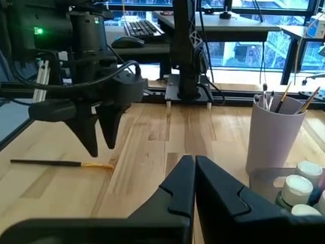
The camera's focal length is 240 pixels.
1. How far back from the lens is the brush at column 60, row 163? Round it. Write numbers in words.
forty-four centimetres
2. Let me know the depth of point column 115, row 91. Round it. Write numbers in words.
thirty-three centimetres
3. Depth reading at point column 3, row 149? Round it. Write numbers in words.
forty-eight centimetres
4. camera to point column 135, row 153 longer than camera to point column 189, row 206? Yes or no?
yes
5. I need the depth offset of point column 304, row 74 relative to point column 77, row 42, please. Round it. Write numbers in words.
two hundred ninety-four centimetres
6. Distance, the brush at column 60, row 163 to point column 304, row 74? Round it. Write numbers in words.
three hundred sixty-one centimetres
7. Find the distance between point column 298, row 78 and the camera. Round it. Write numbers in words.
three hundred twenty centimetres
